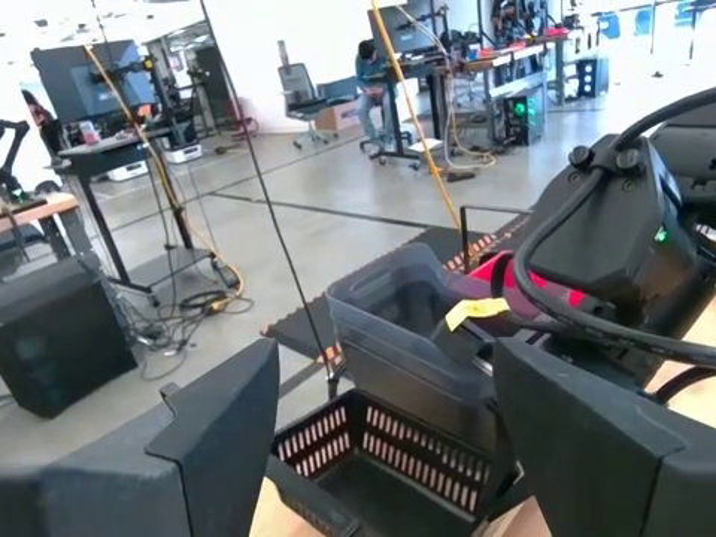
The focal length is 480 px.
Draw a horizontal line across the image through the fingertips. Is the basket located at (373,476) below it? Yes.
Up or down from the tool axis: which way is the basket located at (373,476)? It's down.
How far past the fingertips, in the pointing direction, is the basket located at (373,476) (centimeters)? That'd be 25.7 centimeters.
